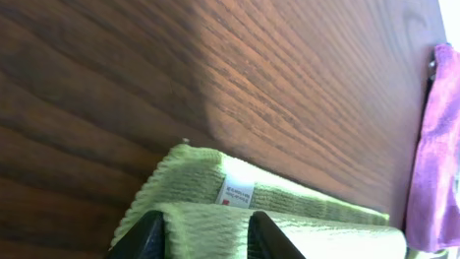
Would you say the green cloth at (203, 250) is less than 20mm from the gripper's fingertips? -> Yep.
